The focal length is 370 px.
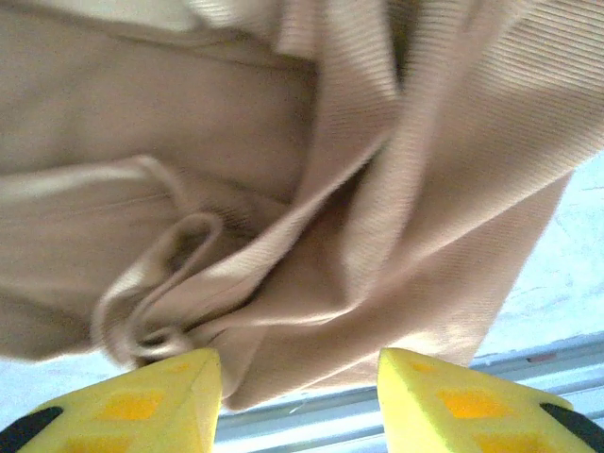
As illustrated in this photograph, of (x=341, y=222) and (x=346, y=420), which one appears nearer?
(x=341, y=222)

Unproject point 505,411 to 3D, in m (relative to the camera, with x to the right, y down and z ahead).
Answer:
(0.035, 0.031, 0.062)

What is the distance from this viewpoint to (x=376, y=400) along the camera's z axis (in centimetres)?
20.7

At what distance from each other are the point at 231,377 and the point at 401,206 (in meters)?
0.08

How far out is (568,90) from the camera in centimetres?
11.6

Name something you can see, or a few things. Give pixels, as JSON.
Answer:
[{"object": "bunched cloth", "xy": [330, 189]}]

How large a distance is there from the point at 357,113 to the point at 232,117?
0.185 feet

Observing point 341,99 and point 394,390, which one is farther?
point 341,99

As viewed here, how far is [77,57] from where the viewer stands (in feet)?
0.42

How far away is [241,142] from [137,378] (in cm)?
9.3

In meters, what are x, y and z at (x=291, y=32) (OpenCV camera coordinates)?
(-0.001, -0.054, 0.101)

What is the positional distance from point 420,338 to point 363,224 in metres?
0.07

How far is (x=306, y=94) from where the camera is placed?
0.14m

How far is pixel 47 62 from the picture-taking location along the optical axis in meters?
0.13

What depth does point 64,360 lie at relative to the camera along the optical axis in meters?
0.17

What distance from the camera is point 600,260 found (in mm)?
202

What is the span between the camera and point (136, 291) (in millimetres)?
123

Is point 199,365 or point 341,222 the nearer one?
point 199,365
